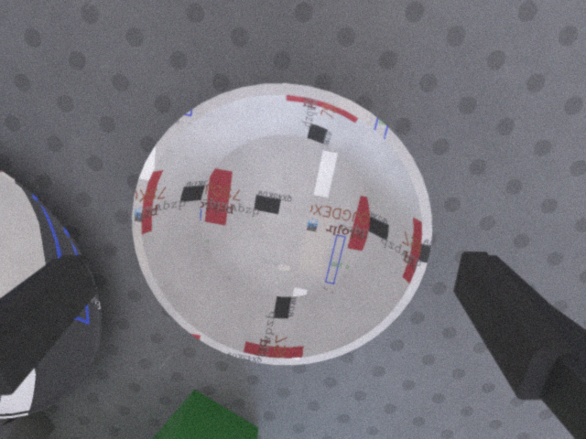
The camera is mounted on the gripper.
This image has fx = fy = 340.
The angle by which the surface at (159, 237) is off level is 63°.
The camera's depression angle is 72°.
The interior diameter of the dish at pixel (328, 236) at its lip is 98 mm.
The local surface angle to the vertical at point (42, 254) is 90°.
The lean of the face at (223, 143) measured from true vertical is 35°.
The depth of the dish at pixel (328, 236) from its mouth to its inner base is 23 mm.
